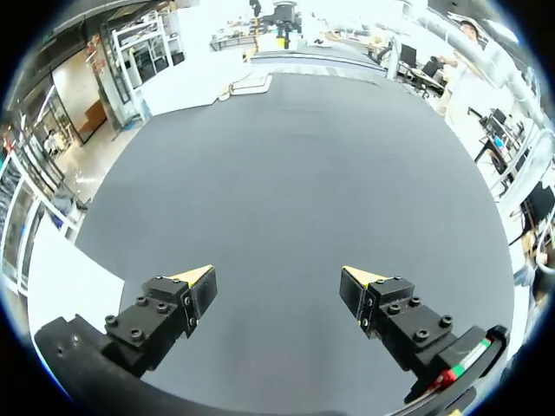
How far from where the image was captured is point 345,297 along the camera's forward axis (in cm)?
9.9

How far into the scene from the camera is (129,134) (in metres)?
2.233

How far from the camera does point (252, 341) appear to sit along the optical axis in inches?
7.60

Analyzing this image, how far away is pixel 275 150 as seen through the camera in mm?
388

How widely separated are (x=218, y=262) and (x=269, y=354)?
154 millimetres

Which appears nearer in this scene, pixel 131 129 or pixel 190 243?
pixel 190 243

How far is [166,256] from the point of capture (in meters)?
0.263

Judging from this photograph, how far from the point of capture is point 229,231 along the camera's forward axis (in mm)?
286

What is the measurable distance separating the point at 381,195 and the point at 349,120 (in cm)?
26.4

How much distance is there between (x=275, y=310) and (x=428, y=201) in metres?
0.370

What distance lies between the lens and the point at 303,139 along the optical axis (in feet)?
1.335

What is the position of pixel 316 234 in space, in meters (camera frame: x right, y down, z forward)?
(0.061, 0.043, 0.277)

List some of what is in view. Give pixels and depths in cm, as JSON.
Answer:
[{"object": "bag", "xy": [249, 84], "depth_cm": 63.2}]

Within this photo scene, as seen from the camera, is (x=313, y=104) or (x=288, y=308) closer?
(x=288, y=308)

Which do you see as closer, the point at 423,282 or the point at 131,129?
the point at 423,282

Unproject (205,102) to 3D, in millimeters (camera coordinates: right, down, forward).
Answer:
(-251, -367, 538)

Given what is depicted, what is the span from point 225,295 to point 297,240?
0.443ft

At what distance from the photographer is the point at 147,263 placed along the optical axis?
0.838 feet
